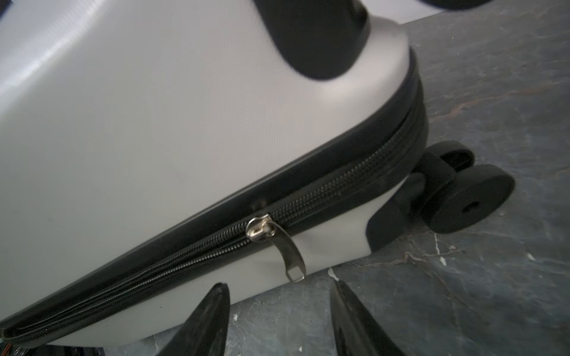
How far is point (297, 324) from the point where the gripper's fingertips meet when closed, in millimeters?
100

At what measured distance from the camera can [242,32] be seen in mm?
60

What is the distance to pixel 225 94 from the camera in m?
0.068

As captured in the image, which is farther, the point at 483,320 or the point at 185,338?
the point at 483,320

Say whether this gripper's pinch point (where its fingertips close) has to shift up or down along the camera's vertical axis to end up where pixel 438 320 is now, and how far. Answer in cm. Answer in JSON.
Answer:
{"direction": "down", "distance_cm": 4.0}

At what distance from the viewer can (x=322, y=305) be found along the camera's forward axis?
0.170 m

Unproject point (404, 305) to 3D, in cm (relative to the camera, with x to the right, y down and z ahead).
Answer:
(9.2, 8.9, 14.7)

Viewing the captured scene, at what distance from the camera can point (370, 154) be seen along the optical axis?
0.279 ft

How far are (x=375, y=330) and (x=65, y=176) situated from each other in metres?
0.130

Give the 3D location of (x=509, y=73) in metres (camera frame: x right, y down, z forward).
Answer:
(0.269, -0.113, 0.232)

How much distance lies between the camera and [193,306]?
170mm

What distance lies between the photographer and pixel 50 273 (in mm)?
120

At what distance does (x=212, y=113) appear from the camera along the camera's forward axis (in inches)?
2.80

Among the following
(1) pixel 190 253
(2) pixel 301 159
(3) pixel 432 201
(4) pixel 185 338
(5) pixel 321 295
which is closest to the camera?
(4) pixel 185 338

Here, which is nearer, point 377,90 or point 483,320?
point 377,90

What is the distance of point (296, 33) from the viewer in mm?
60

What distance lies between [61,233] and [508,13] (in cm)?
56.2

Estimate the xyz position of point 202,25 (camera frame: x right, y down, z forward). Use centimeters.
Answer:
(-2.3, -4.2, 5.9)

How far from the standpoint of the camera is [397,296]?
0.152m

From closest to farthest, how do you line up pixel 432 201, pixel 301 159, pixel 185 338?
pixel 185 338, pixel 301 159, pixel 432 201

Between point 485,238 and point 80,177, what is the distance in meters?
0.253

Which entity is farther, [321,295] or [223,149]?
[321,295]

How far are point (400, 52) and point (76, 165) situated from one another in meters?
0.133

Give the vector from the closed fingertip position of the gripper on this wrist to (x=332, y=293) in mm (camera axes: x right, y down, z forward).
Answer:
(25, 2, 1)

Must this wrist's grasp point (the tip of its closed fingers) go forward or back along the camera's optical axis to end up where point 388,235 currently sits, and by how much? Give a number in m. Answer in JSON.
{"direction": "forward", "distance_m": 0.042}

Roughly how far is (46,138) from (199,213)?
0.199 feet

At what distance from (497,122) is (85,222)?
343mm
